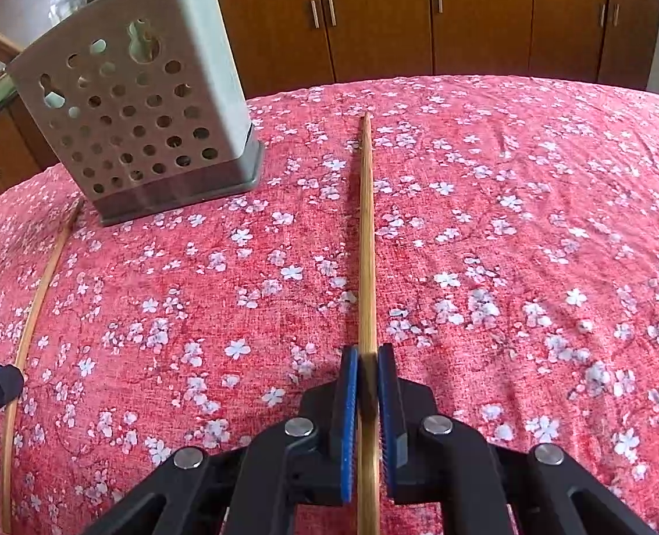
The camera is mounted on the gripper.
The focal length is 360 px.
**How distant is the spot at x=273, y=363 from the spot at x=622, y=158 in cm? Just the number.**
26.2

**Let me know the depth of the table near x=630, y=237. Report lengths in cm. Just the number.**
14.2

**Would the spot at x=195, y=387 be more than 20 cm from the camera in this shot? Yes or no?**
No.

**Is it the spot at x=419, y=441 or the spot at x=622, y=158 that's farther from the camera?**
spot at x=622, y=158

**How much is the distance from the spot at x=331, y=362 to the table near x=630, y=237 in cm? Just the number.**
16.7

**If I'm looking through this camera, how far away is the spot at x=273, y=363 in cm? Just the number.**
13.9

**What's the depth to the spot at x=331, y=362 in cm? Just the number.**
13.5

